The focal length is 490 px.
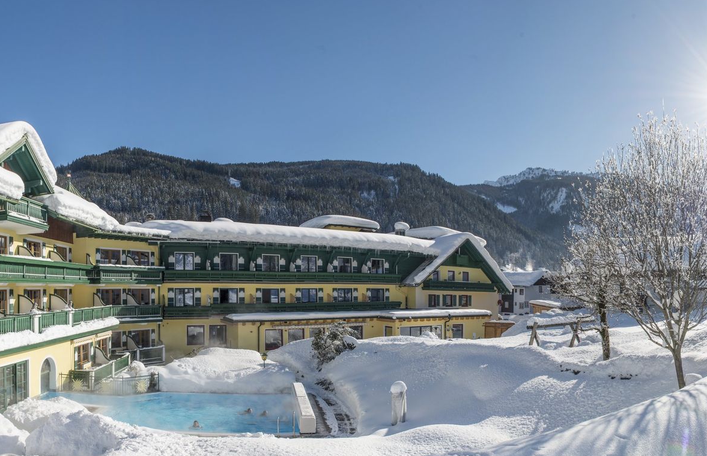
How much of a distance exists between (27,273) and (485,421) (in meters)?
18.7

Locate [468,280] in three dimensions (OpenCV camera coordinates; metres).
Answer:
(9.89, 4.65, 41.95)

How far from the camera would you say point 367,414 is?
678 inches

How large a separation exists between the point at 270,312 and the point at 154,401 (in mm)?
13237

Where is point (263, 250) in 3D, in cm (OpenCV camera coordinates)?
(-639, 170, 3477)

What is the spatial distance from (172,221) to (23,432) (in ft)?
70.4

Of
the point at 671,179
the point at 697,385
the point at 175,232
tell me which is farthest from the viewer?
the point at 175,232

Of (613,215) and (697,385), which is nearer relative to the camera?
(697,385)

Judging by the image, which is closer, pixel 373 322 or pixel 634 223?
pixel 634 223

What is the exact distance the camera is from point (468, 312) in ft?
123

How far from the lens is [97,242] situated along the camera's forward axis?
28.9 metres

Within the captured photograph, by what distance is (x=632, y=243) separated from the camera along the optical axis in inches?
495

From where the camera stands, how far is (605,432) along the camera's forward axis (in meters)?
7.22

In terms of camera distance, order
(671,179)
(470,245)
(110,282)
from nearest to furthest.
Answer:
(671,179) → (110,282) → (470,245)

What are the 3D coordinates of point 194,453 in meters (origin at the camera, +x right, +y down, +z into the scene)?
(-3.47, 4.93, 10.43)

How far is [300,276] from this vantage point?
116 ft

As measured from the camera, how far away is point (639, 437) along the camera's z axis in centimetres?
701

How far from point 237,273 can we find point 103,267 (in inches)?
347

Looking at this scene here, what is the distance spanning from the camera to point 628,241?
1268 cm

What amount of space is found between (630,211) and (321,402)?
552 inches

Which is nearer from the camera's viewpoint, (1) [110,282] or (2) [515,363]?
(2) [515,363]

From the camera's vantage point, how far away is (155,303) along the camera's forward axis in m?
31.5

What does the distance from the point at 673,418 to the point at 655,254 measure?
225 inches
